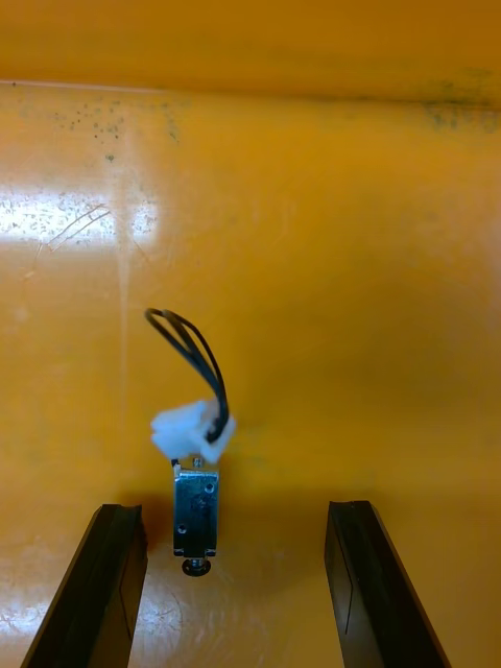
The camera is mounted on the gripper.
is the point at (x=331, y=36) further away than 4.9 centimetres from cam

Yes.

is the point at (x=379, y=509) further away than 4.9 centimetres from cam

Yes.

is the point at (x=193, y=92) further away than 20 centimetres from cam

No.

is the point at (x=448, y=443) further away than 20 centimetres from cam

No.

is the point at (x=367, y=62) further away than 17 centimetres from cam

No.

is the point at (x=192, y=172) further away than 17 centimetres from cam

No.

